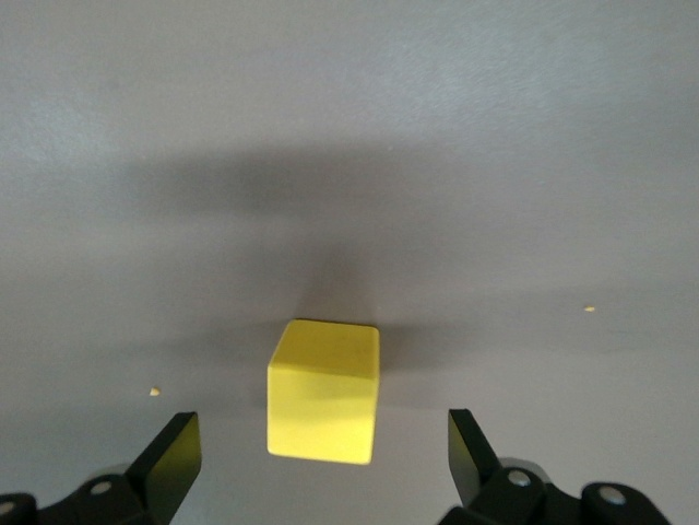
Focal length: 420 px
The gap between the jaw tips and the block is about 2.8cm.
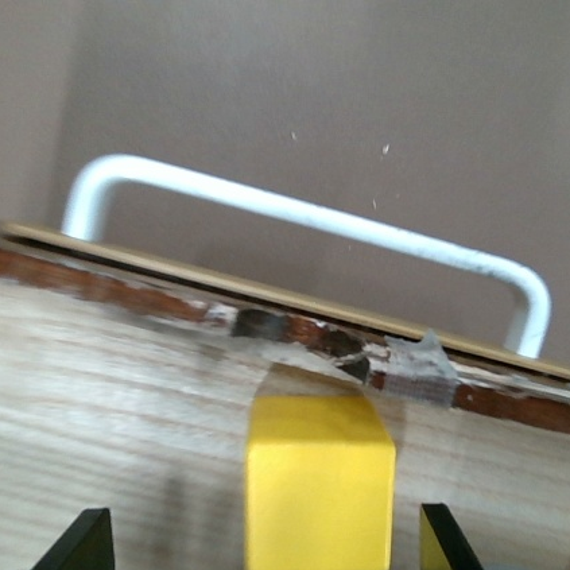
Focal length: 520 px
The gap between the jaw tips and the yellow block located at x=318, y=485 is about 2.6cm.
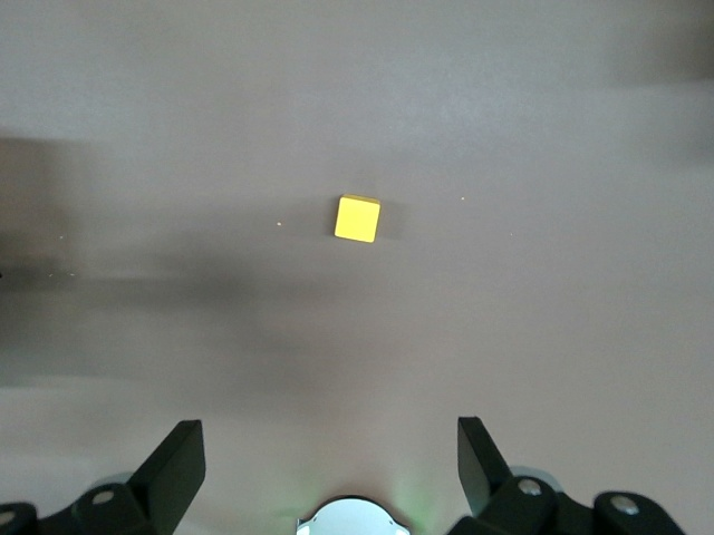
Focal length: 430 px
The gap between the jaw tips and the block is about 38.6cm.
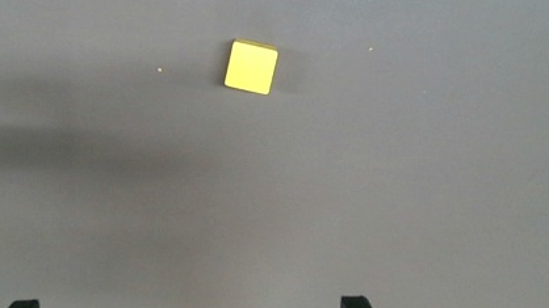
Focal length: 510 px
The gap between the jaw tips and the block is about 40.6cm.
